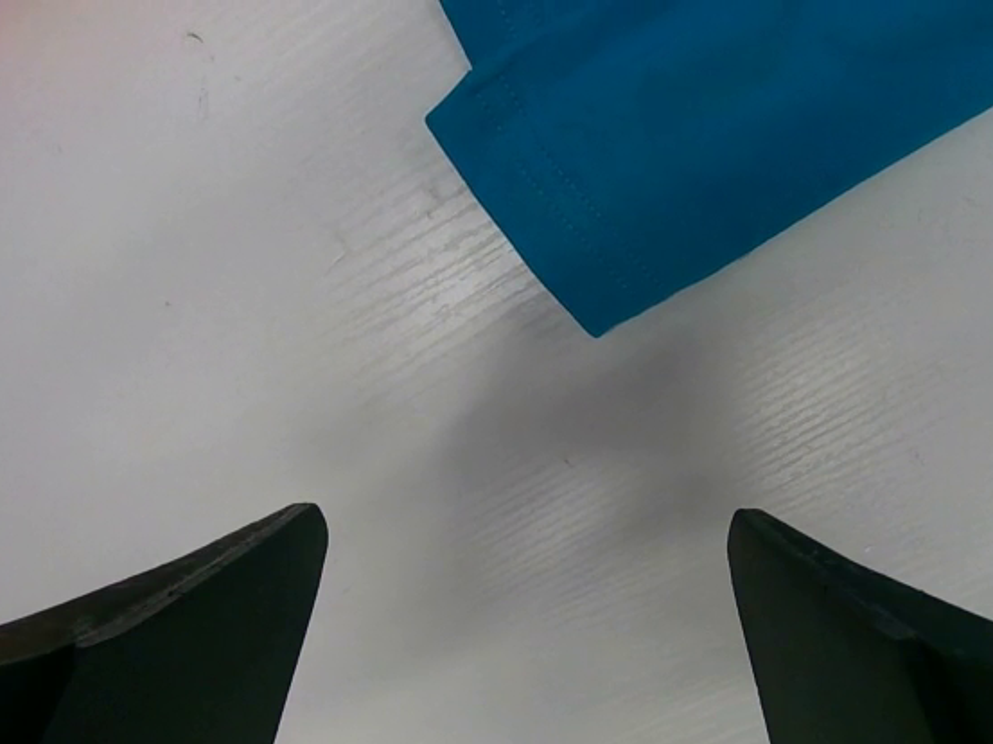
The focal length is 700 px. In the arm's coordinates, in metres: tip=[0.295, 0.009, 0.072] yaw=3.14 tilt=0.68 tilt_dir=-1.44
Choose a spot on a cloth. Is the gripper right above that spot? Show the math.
Cloth: pixel (640, 142)
Spot straight below the gripper: (553, 459)
Gap right in the picture ≈ 0.022 m
Gap up in the picture ≈ 0.082 m
Picture right, in the arm's axes = (cos(yaw), sin(yaw)) = (cos(3.14), sin(3.14)) = (-1.000, 0.002)
Picture up, in the arm's axes = (-sin(yaw), cos(yaw)) = (-0.002, -1.000)
Move = gap right × picture right + gap up × picture up = 0.022 × (-1.000, 0.002) + 0.082 × (-0.002, -1.000) = (-0.022, -0.082) m
New position = tip + move = (0.295, 0.009) + (-0.022, -0.082) = (0.273, -0.073) m
Length of the move = √((-0.022)² + (-0.082)²) = 0.085 m
Lined up (within 0.02 m)? 0.085 ≥ 0.02, so no
